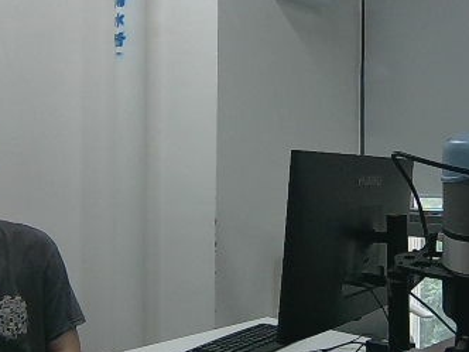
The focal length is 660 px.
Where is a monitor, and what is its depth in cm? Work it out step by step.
Location: (342, 246)
Endpoints: (339, 325), (352, 155)
Size in the image = sqrt((352 - 339)^2 + (325 - 155)^2) = 170 px
Actual size: about 31.7 cm
Distance = focal length * actual size / size in the image = 660 * 31.7 / 170 = 123.1 cm
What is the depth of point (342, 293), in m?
1.216
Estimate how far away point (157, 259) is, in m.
2.636
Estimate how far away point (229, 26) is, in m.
2.523
